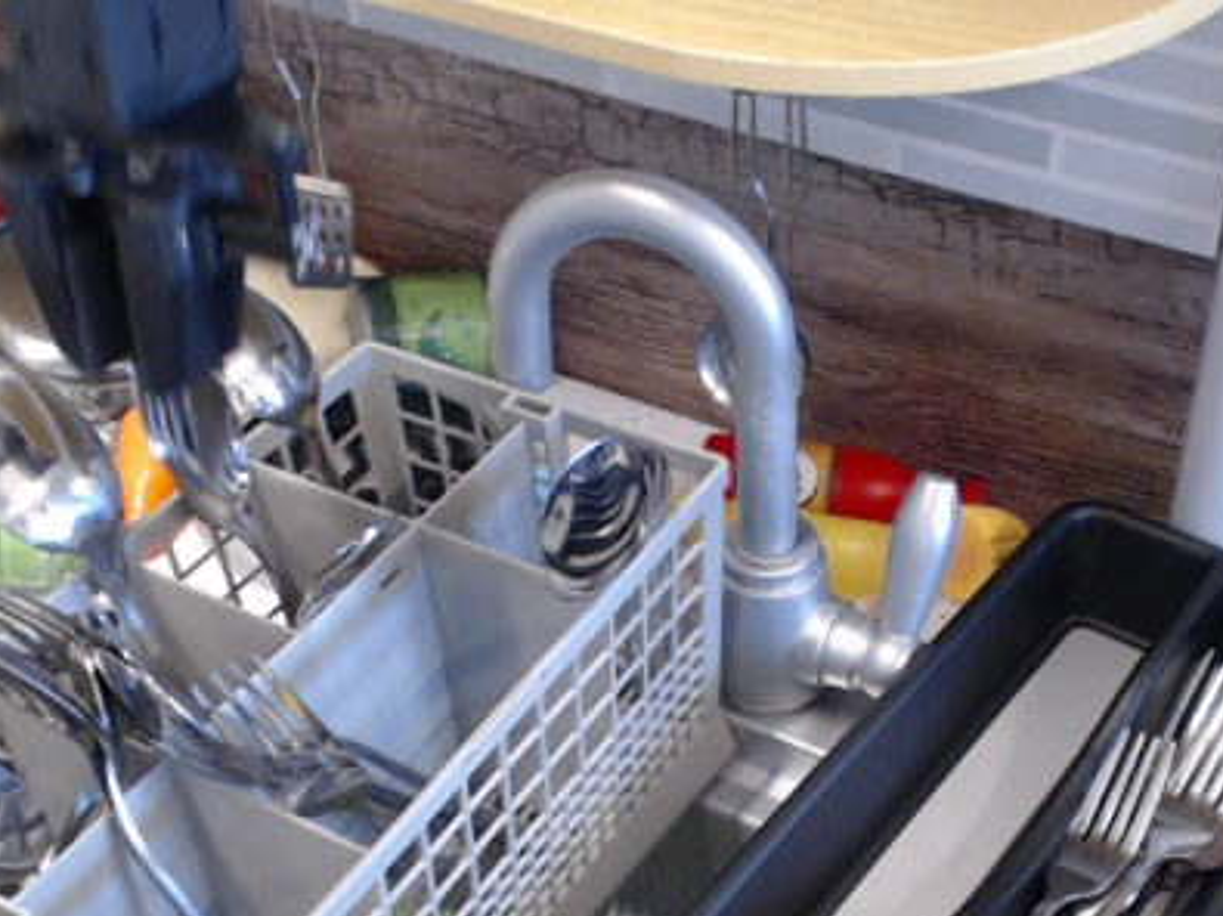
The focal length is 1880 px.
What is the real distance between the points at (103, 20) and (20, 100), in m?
0.036
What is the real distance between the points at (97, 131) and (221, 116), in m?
0.026
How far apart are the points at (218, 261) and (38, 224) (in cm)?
4.1
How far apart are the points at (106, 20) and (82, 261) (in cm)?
6.6
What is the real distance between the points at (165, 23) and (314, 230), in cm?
5.3
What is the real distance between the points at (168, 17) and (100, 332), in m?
0.081
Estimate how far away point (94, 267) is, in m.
0.447
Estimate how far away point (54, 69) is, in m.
0.405
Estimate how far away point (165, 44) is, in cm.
41.1
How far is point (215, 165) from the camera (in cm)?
42.2
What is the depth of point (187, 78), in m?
0.421
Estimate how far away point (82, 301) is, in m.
0.446
